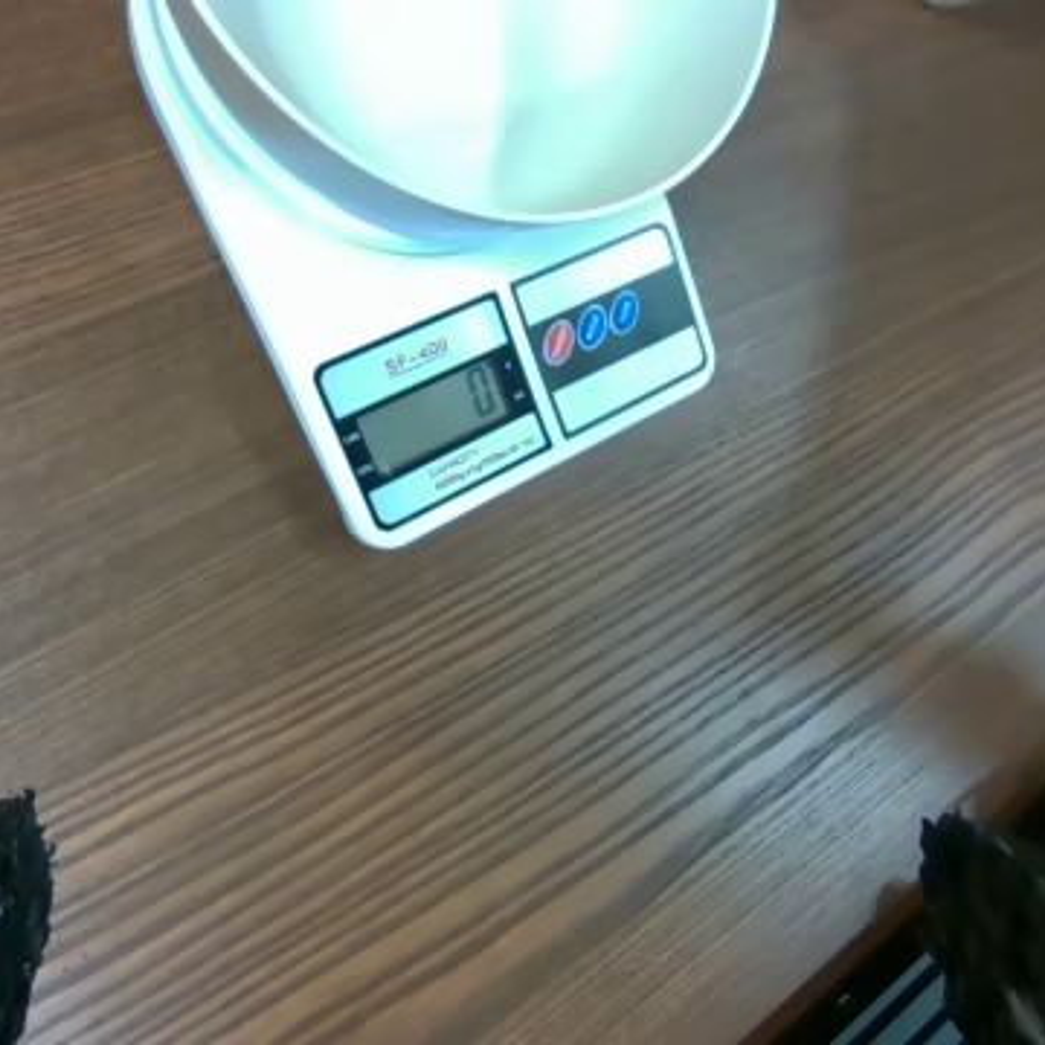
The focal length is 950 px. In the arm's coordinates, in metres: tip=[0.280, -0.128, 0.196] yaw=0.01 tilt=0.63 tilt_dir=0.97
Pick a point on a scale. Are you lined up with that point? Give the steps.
Scale: at (477, 352)
Where the gripper would land, going straight down: (241, 661)
Offset right in the image: about 0.069 m
Offset up in the image: about 0.099 m
Image right, in the arm's axes = (cos(yaw), sin(yaw)) = (cos(0.01), sin(0.01)) = (1.000, 0.010)
Image up, in the arm's axes = (-sin(yaw), cos(yaw)) = (-0.010, 1.000)
Move = offset right * image right + offset up * image up = 0.069 * (1.000, 0.010) + 0.099 * (-0.010, 1.000) = (0.068, 0.100) m
Goal = tip + move = (0.280, -0.128) + (0.068, 0.100) = (0.348, -0.028) m
Length of the move = sqrt(0.068^2 + 0.100^2) = 0.121 m
Lined up (within 0.02 m)? 0.121 >= 0.02, so no
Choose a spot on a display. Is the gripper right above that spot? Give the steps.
Display: at (451, 407)
Where the gripper would land, going straight down: (241, 661)
Offset right in the image: about 0.061 m
Offset up in the image: about 0.080 m
Image right, in the arm's axes = (cos(yaw), sin(yaw)) = (cos(0.01), sin(0.01)) = (1.000, 0.010)
Image up, in the arm's axes = (-sin(yaw), cos(yaw)) = (-0.010, 1.000)
Move = offset right * image right + offset up * image up = 0.061 * (1.000, 0.010) + 0.080 * (-0.010, 1.000) = (0.060, 0.081) m
Goal = tip + move = (0.280, -0.128) + (0.060, 0.081) = (0.340, -0.047) m
Length of the move = sqrt(0.060^2 + 0.081^2) = 0.101 m
Lined up (within 0.02 m)? 0.101 >= 0.02, so no
